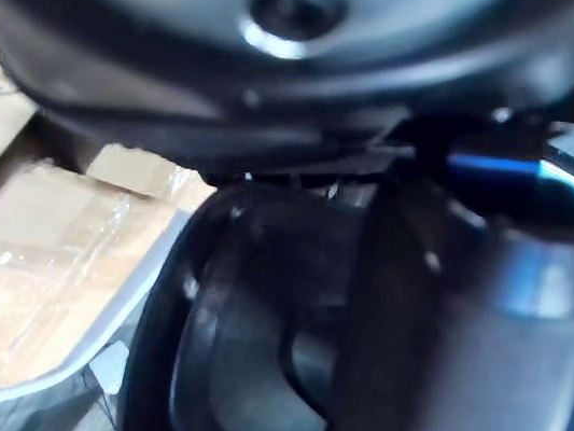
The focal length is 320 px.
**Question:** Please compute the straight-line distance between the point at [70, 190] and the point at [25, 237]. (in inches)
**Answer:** 1.9 inches

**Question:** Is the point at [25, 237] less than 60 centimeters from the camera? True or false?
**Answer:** true

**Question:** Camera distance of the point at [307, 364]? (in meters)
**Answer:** 0.092 meters

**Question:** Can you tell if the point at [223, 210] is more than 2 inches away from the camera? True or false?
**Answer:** true

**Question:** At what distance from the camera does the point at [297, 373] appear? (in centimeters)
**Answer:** 9.3 centimeters

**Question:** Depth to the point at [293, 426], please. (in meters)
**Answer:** 0.095 meters

